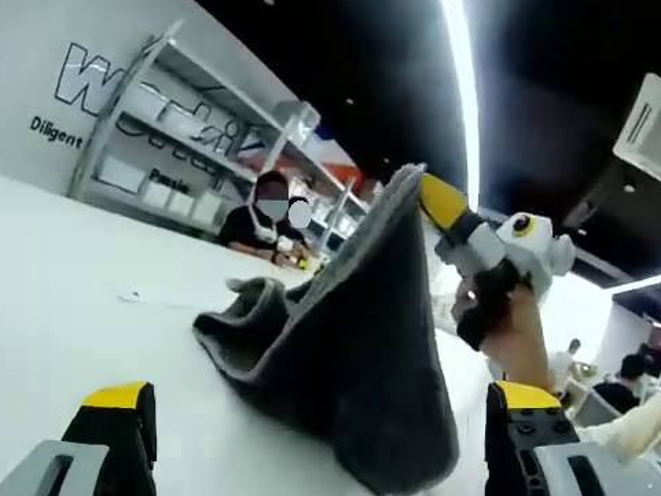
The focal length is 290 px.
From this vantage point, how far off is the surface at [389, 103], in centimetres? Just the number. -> 310.9
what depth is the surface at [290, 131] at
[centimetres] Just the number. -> 262.6
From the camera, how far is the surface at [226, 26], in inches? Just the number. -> 85.1
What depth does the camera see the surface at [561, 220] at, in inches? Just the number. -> 147.3
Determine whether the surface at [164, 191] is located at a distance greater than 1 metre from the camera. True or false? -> true
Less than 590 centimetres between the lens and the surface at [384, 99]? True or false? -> true
